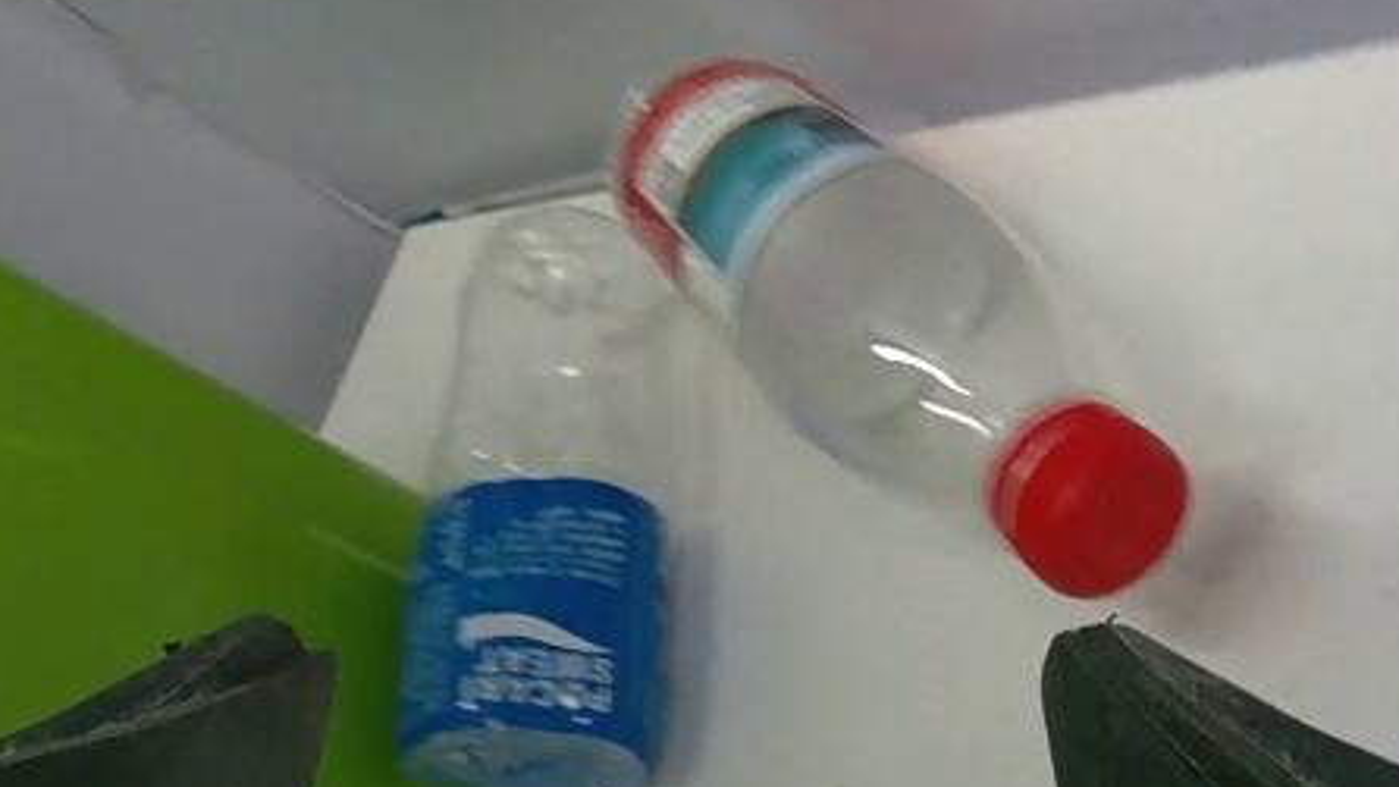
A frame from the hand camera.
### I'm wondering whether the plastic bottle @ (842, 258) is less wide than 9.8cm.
Yes.

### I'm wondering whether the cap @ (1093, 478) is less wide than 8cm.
Yes.

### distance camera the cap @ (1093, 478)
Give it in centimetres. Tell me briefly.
The cap @ (1093, 478) is at a depth of 22.8cm.

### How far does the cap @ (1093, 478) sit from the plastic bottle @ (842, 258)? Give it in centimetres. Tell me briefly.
The distance from the plastic bottle @ (842, 258) to the cap @ (1093, 478) is 8.5cm.

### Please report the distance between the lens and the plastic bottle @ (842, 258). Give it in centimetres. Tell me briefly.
The camera sees the plastic bottle @ (842, 258) at a depth of 29.0cm.

